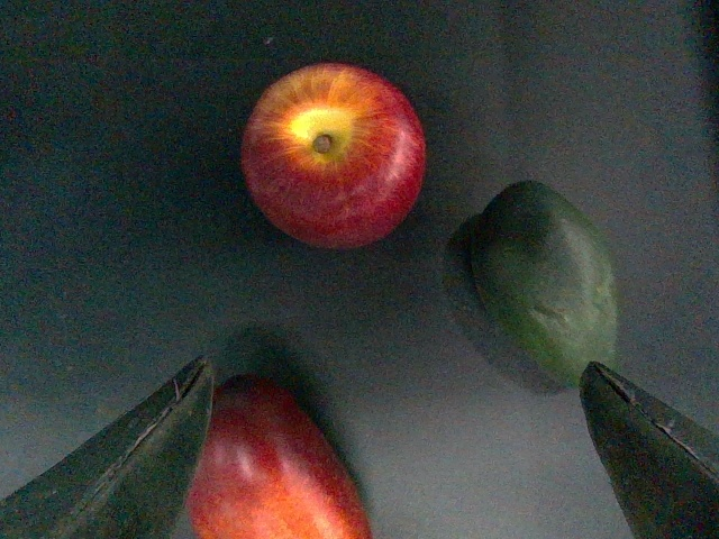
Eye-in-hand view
Does a tool sliding straight from the green fruit at pixel (545, 281) to the apple move toward the image's right edge?
Answer: no
If the photo were cut along a vertical line running between the green fruit at pixel (545, 281) and the apple, which piece would hold the green fruit at pixel (545, 281), the right or left one?
Answer: right
When handing tools across in bottom-to-top image order, which of the long red-and-yellow fruit at pixel (276, 467) or the apple passes over last?
Answer: the apple
